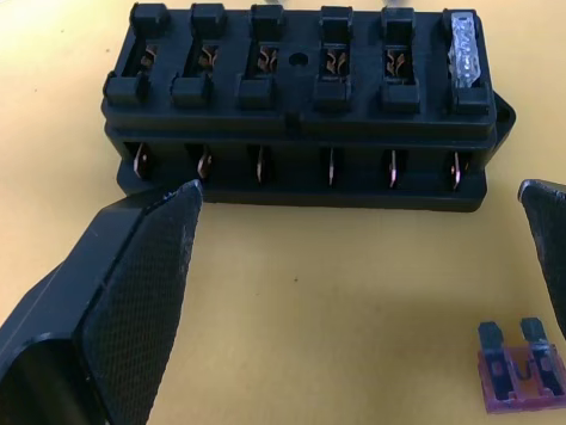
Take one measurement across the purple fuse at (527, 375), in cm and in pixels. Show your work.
True span ≈ 1.8 cm
Opposite edges: (522, 319), (531, 411)
Apparent span = √((531 - 522)² + (411 - 319)²) = 92 px
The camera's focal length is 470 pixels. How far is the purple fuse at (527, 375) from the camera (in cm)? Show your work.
Depth = focal length × true span / apparent span = 470 × 1.8 / 92 = 9.2 cm
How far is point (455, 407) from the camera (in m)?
0.095
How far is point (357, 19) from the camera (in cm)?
11.8
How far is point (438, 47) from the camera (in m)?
0.113
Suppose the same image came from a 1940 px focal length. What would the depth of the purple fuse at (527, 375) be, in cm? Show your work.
Depth = focal length × true span / apparent span = 1940 × 1.8 / 92 = 38.0 cm
